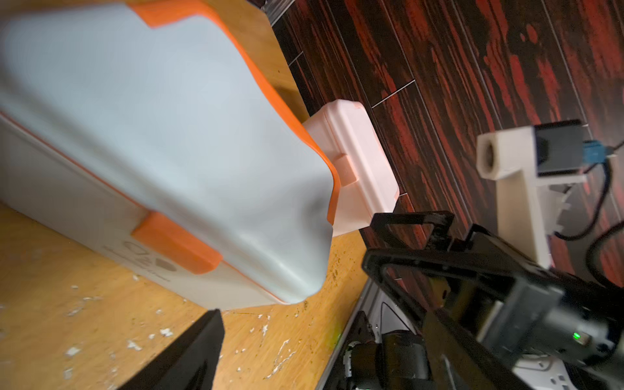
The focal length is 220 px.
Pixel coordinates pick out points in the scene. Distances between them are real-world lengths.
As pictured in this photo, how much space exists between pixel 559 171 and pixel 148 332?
33.4cm

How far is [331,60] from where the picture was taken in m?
0.575

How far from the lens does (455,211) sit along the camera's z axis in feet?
1.721

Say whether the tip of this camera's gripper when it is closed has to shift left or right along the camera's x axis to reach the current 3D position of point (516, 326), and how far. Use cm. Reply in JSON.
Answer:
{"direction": "right", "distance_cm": 10.2}

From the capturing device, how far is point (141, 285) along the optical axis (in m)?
0.207

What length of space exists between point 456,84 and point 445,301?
476 mm

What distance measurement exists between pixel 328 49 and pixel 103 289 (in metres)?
0.618

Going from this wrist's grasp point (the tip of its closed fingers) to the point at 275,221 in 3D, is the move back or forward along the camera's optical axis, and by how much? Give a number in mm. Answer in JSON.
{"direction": "forward", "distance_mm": 62}

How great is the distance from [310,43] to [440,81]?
344 mm

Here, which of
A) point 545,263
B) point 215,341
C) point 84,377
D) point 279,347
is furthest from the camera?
point 279,347

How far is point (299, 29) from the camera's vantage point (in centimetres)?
59.5

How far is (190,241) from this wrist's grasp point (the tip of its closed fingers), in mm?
85

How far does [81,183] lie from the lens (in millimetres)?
110

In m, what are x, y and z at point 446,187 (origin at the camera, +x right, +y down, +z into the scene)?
(0.301, -0.023, 0.521)

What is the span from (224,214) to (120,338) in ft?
0.538

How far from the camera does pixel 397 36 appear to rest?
1.615 feet

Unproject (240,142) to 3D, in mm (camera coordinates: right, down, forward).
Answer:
(-53, -35, 147)

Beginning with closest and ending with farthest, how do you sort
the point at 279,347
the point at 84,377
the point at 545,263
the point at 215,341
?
1. the point at 215,341
2. the point at 545,263
3. the point at 84,377
4. the point at 279,347

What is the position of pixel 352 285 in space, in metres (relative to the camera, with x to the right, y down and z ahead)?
(0.075, 0.188, 0.499)

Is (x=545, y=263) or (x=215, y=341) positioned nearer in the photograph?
(x=215, y=341)

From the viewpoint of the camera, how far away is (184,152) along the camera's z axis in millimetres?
117

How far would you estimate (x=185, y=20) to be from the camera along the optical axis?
13.8 cm

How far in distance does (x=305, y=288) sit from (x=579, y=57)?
0.580 metres

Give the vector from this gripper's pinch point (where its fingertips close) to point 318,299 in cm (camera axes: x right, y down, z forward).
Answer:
(-0.2, 12.1, 29.8)

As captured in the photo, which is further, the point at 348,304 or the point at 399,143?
the point at 399,143

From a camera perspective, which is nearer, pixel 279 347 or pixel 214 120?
pixel 214 120

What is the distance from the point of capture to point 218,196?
0.127m
